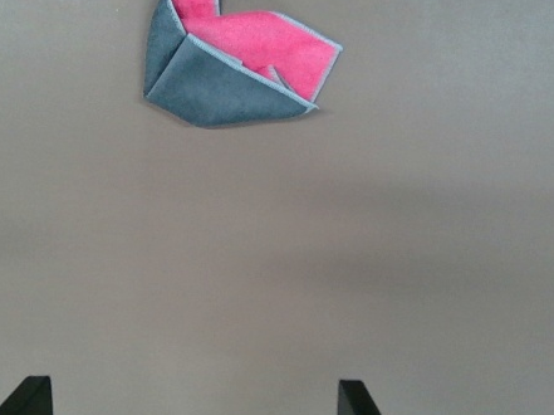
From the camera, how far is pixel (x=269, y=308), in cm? 62.4
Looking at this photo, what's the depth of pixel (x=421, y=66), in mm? 564
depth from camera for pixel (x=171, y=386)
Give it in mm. 639
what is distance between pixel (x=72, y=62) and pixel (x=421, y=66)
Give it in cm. 38.8
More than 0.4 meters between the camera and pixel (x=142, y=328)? Yes
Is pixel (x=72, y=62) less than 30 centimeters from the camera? No
